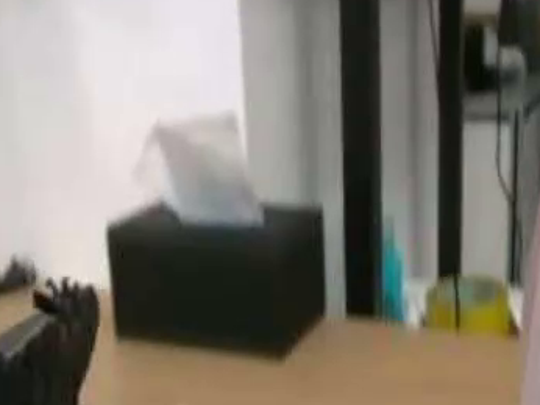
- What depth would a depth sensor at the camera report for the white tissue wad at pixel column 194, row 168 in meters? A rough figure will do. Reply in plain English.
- It's about 0.78 m away.
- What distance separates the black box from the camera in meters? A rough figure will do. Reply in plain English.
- The depth is 0.79 m.
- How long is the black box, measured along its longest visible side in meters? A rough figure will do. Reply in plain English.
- Roughly 0.23 m at its longest.
